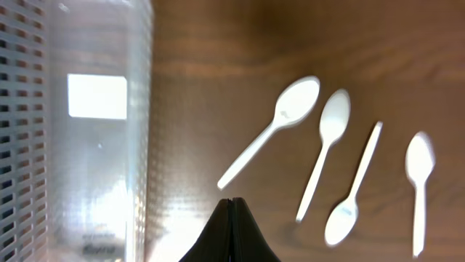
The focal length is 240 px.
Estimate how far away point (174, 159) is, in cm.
28.0
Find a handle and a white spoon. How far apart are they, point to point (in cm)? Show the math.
Handle: pixel (310, 188), depth ≈ 30.3 cm
White spoon: pixel (336, 110), depth ≈ 29.4 cm
Offset across the image ≈ 10.5 cm
Depth offset = 30.3 − 29.4 = 0.9 cm
Distance = √(offset across the image² + depth offset²) = √(10.5² + 0.9²) = 10.5 cm
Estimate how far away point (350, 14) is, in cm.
28.1
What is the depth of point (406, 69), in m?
0.297
